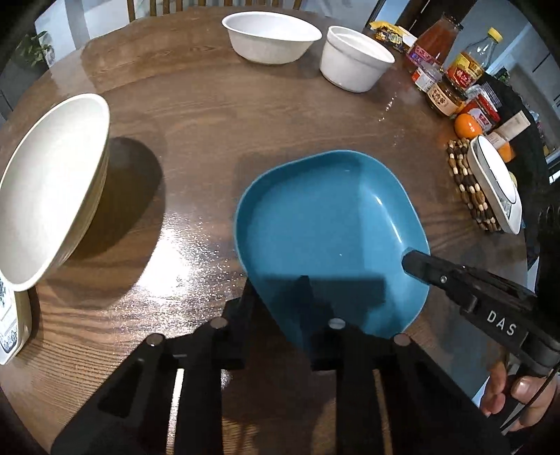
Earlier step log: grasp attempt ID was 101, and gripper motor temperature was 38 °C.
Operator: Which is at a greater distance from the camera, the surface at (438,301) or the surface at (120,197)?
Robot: The surface at (438,301)
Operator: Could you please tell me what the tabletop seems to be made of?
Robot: Dark brown wood
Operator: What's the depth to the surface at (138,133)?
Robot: Approximately 142 mm
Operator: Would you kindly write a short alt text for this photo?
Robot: A black robotic gripper reaches over a blue dish on a table with white bowls and condiments around it.
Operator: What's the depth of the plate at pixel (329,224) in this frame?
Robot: Approximately 144 mm
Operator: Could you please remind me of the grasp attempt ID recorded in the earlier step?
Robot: The grasp attempt ID recorded in the earlier step was 101.
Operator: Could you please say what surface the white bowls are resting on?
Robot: A brown wooden table
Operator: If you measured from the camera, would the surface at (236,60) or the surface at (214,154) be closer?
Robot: The surface at (214,154)
